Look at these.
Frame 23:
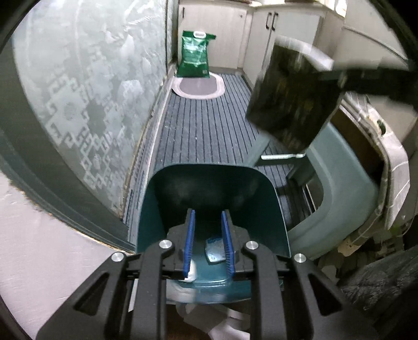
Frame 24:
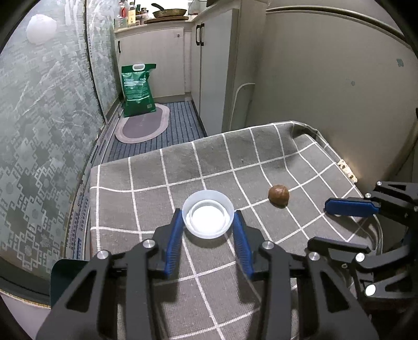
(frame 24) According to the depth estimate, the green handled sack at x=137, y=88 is 101.1 cm from the camera.
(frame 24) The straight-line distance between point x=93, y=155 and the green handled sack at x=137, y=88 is 65.7 cm.
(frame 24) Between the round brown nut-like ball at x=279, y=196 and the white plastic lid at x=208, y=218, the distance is 6.8 cm.
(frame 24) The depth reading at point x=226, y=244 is 11.3 cm.
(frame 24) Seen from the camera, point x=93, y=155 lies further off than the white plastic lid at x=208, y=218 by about 52.8 cm.
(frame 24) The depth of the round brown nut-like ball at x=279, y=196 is 13.6 cm.
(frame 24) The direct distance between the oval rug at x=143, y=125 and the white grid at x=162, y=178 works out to 103.3 cm.
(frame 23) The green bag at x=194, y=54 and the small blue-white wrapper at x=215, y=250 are 130.1 cm apart.
